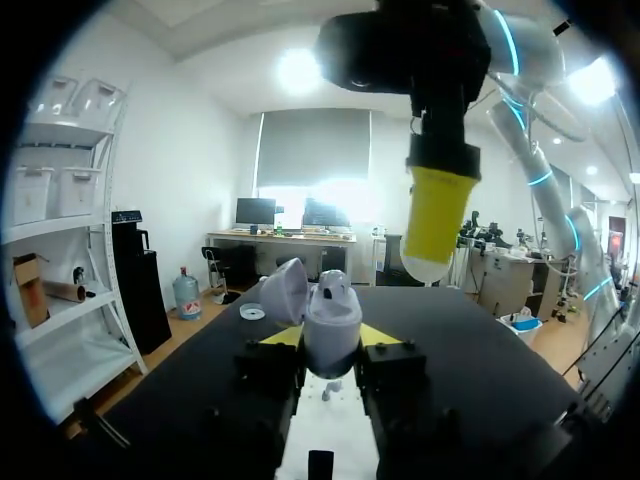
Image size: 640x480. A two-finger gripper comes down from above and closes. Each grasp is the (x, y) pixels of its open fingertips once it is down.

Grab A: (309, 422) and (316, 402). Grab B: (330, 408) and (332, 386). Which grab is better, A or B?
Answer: B

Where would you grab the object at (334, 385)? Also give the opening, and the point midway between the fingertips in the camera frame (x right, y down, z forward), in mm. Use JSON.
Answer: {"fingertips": [[315, 404], [350, 391]], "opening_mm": 49, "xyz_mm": [5, 184, 205]}

